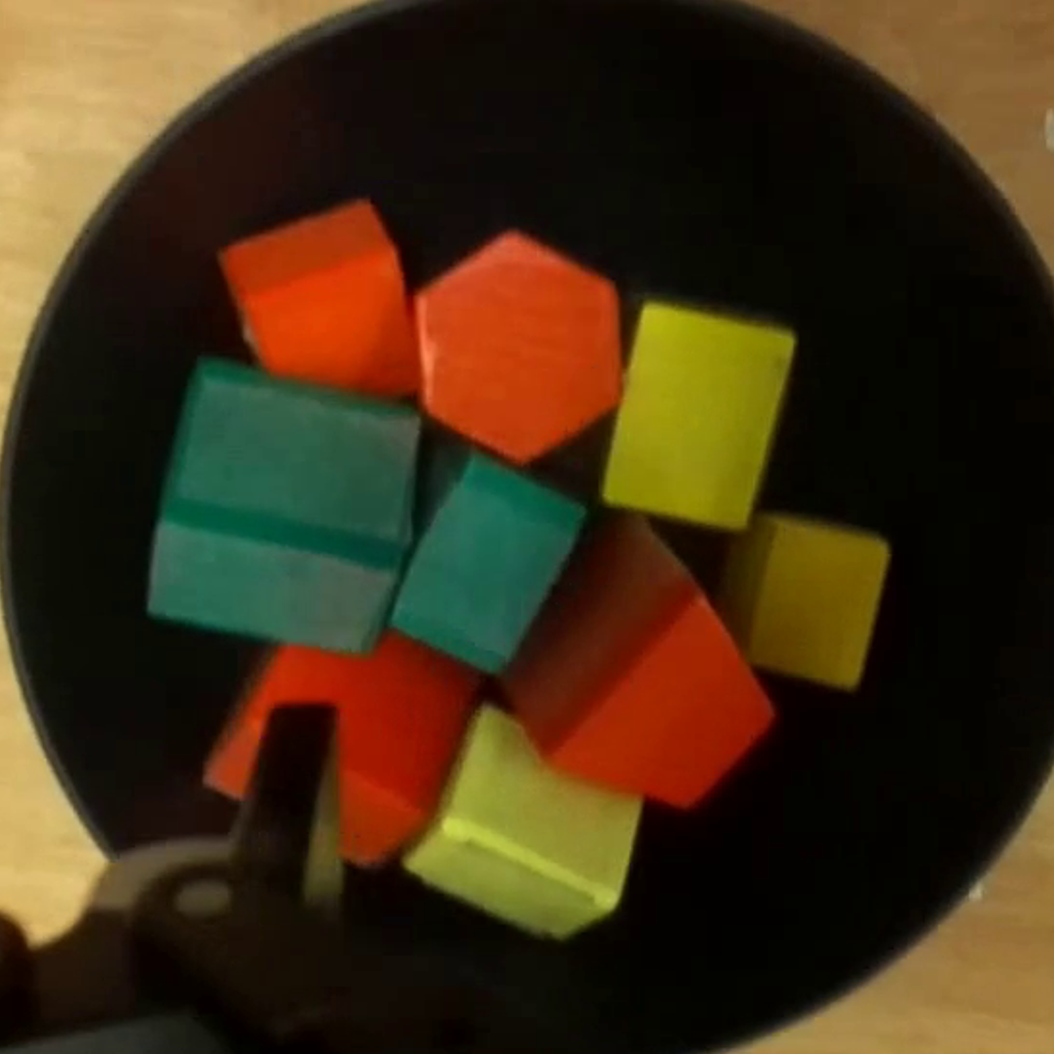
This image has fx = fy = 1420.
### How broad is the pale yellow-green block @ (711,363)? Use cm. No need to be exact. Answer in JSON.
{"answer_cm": 3}

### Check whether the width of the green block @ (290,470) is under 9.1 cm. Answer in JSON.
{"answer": true}

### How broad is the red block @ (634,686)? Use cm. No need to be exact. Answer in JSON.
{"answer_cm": 4}

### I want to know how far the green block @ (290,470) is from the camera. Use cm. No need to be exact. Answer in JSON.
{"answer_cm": 23}

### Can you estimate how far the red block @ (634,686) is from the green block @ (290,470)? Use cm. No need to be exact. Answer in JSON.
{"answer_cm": 7}

